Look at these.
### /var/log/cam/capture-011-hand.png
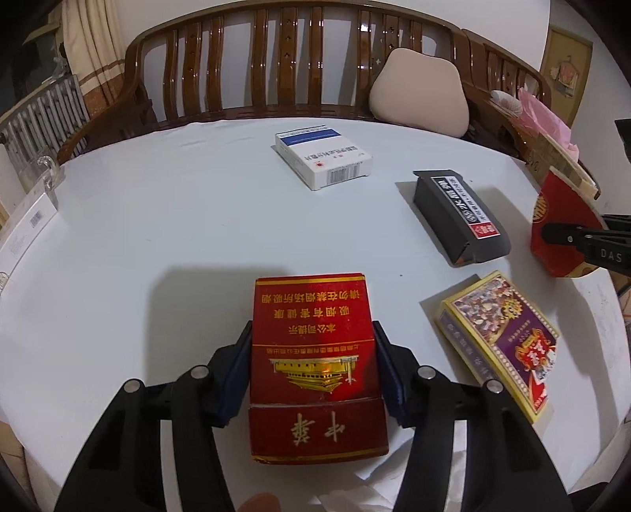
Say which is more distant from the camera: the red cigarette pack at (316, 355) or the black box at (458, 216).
The black box
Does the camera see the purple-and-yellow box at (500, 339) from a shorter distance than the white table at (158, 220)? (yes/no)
Yes
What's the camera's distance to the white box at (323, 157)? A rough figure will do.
About 20 cm
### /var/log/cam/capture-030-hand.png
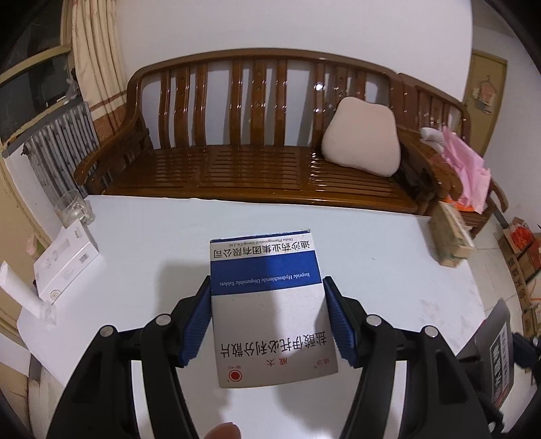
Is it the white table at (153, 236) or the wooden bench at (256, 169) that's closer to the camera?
The white table
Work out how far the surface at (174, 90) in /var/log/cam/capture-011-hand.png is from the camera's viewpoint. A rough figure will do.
About 82 cm
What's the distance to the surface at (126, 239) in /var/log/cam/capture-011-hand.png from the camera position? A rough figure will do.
About 16 cm
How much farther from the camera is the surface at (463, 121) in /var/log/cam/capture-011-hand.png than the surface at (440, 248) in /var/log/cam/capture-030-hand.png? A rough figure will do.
37 cm
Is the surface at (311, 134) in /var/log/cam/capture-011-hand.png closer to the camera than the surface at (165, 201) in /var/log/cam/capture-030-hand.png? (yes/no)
Yes
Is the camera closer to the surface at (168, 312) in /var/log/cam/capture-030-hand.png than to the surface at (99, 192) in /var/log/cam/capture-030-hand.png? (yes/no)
Yes
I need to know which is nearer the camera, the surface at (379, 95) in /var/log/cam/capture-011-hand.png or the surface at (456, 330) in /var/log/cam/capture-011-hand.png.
The surface at (456, 330) in /var/log/cam/capture-011-hand.png
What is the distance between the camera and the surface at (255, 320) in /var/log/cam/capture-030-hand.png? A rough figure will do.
About 9 cm
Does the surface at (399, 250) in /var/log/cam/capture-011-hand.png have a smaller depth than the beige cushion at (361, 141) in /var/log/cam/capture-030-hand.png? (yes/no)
Yes
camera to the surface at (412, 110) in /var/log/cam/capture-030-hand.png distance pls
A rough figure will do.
About 87 cm
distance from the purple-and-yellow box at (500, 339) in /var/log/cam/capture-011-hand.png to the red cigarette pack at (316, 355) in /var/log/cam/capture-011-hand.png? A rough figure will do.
About 10 cm
